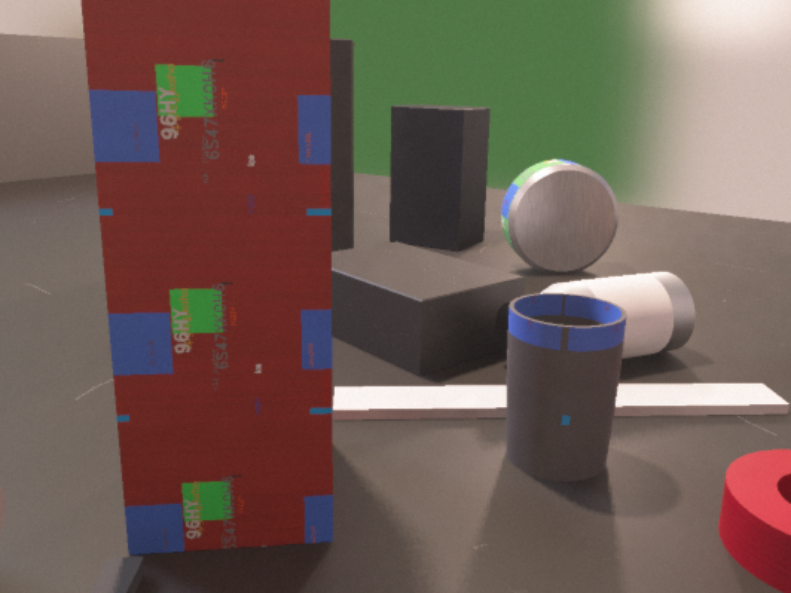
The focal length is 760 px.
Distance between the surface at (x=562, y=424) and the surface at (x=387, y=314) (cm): 13.7
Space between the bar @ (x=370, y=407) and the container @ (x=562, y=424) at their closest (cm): 1.5
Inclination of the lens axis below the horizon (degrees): 16
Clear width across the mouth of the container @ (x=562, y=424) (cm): 4.0
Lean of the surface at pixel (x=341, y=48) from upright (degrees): 1
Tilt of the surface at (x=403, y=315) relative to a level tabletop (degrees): 90
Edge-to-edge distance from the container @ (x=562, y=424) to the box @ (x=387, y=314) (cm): 7.3
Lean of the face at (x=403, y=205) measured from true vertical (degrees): 0
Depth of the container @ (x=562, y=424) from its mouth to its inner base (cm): 5.8
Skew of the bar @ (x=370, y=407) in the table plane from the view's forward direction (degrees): 87
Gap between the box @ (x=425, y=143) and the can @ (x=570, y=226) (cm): 5.4
